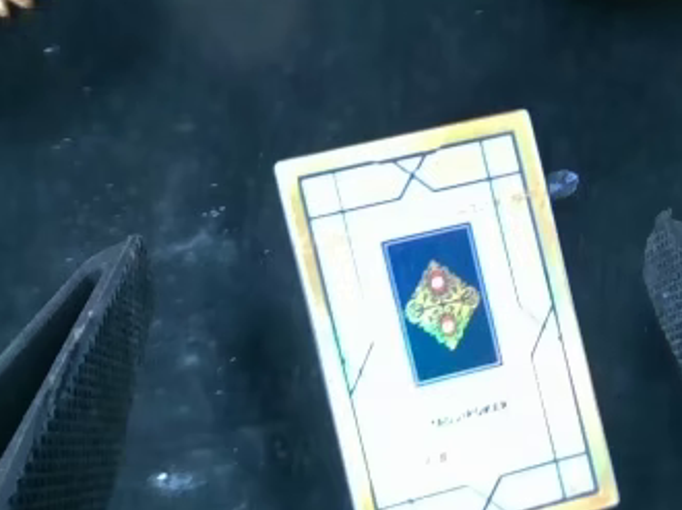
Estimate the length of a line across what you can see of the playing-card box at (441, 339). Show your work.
Physical size ≈ 6.2 cm
Endpoints: (322, 367), (572, 309)
Size in the image = √((572 − 322)² + (367 − 309)²) = 257 px
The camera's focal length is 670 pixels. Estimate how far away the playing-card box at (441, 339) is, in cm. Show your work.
Distance = focal length × physical size ÷ size in the image = 670 × 6.2 ÷ 257 = 16.2 cm
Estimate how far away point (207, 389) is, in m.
0.159
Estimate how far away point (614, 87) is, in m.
0.175
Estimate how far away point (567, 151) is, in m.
0.172
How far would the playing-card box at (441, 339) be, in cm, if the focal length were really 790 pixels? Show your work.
Distance = focal length × physical size ÷ size in the image = 790 × 6.2 ÷ 257 = 19.1 cm
